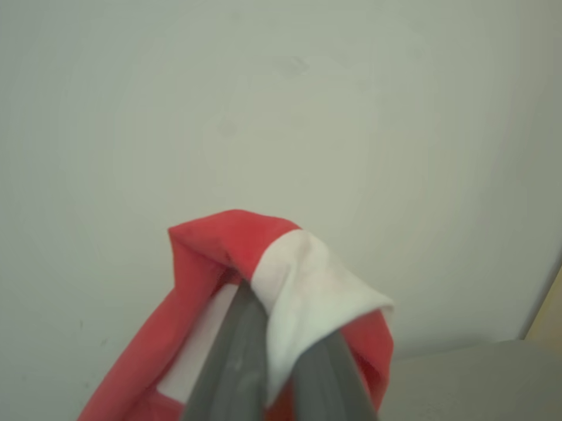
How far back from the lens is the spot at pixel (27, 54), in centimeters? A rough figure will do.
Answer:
The depth is 34 cm.
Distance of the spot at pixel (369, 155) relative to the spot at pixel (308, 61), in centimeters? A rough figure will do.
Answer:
Straight line: 18 cm.
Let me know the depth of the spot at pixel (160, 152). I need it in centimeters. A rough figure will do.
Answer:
Approximately 41 cm.
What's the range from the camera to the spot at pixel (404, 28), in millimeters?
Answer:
About 430 mm.
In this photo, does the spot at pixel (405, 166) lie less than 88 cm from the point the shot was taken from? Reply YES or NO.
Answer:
YES
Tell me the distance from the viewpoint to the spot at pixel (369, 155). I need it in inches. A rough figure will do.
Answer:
It's about 19 in away.
